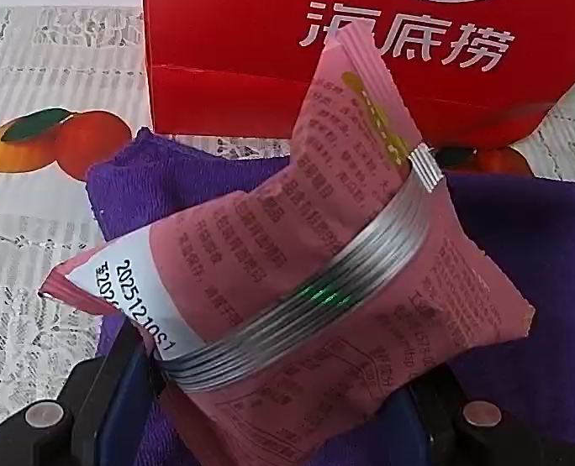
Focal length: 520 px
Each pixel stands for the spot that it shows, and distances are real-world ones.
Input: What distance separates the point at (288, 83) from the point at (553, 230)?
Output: roughly 16.2 centimetres
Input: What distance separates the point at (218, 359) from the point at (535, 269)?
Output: roughly 21.7 centimetres
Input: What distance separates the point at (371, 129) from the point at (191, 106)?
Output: roughly 17.4 centimetres
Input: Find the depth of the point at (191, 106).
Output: 24.7 centimetres.
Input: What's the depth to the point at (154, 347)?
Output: About 9.5 centimetres.
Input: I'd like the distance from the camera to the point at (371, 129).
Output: I'd estimate 9.1 centimetres.
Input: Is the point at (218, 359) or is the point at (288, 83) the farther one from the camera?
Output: My answer is the point at (288, 83).
